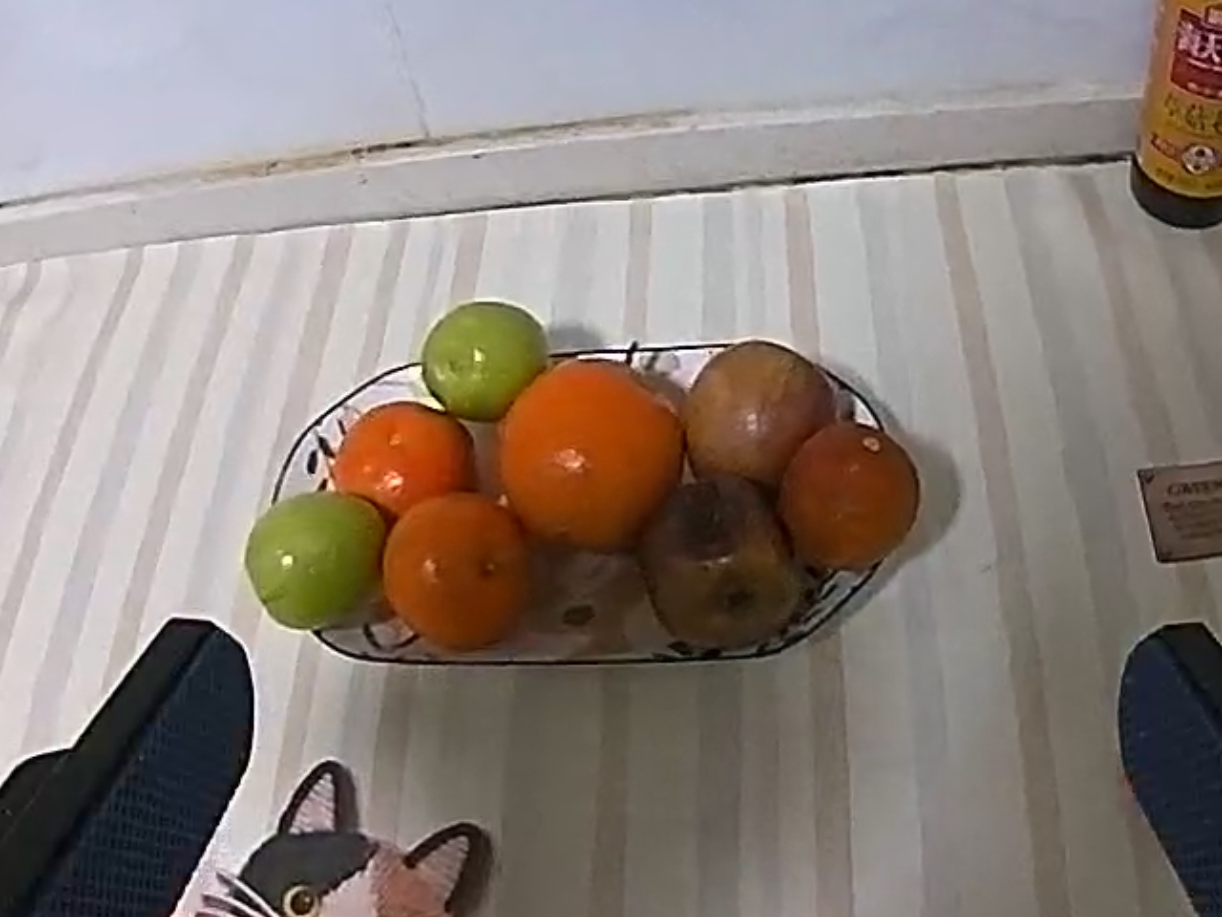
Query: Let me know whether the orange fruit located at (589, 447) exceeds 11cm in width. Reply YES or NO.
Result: NO
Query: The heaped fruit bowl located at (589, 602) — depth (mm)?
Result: 483mm
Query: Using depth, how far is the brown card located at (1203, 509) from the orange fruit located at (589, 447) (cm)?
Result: 27.1cm
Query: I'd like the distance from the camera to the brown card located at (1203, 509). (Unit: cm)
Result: 48.2cm
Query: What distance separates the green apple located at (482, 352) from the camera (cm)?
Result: 49.5cm
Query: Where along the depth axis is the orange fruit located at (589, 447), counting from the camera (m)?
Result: 0.456m
